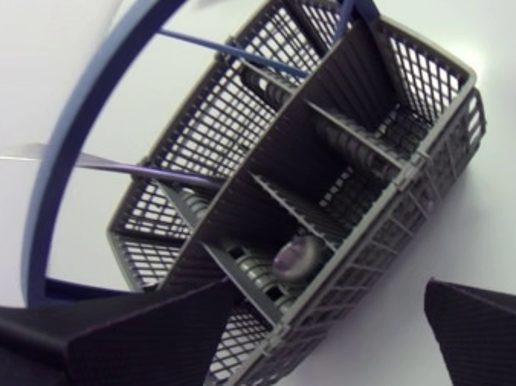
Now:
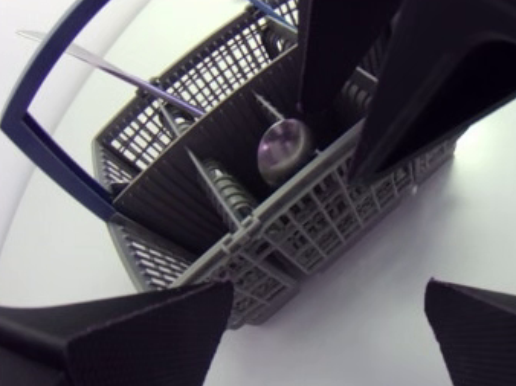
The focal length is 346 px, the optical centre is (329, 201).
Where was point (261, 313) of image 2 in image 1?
[312, 352]
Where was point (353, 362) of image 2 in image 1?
[400, 377]
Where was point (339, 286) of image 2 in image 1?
[377, 312]
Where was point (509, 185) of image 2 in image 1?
out of view
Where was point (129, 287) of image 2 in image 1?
hidden
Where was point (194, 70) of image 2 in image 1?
[186, 142]
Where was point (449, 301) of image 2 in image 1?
on the gripper
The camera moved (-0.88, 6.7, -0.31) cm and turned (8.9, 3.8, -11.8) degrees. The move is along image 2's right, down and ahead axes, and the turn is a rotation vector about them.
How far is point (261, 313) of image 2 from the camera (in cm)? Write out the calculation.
Same point in image 1: (312, 352)
Lens distortion: too large to triangulate
Depth by eye ~ 22.7 cm
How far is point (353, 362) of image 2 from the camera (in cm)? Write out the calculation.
Same point in image 1: (400, 377)
Lens distortion: too large to triangulate
Depth by eye ~ 21.9 cm
